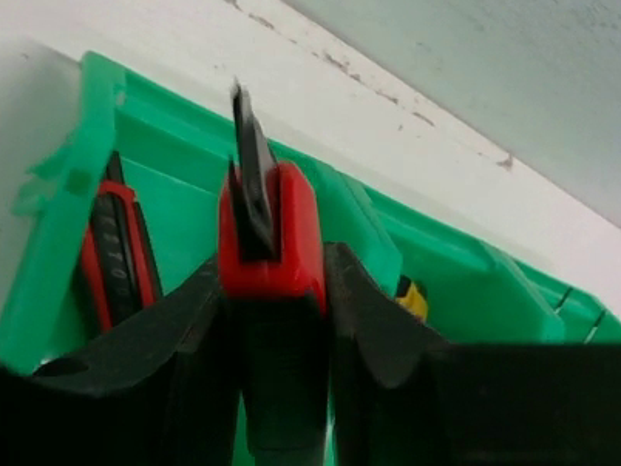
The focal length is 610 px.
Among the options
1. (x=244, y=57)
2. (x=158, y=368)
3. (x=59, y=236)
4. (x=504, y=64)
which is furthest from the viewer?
(x=504, y=64)

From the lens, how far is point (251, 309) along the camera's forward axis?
0.101 meters

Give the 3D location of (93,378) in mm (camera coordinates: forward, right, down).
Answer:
(69, -24, 16)

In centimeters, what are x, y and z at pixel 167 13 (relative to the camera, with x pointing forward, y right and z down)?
(26.2, -6.4, -9.8)

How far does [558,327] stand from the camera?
30.4 cm

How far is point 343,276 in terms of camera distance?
0.379ft

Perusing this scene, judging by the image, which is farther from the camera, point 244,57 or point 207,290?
point 244,57

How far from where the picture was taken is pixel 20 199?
21.4 cm

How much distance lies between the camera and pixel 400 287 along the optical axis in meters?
0.328

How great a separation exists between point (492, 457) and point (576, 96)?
1.089 feet

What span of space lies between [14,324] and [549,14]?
24.8 cm

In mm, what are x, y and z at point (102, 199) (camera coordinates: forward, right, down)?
(228, -79, -13)

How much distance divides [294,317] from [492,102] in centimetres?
28.7

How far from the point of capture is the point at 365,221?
9.42 inches

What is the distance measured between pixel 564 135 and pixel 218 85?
22.0 cm

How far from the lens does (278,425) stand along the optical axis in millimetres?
125

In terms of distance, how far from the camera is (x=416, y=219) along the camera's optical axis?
298mm

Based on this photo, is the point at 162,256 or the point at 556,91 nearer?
the point at 162,256

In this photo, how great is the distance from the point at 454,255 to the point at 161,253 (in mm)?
149

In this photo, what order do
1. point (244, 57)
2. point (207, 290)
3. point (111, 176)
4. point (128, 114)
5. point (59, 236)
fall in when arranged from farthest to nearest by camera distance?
point (244, 57) > point (111, 176) > point (128, 114) > point (59, 236) > point (207, 290)

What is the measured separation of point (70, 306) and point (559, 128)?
0.957 ft

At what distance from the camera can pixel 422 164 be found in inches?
14.11
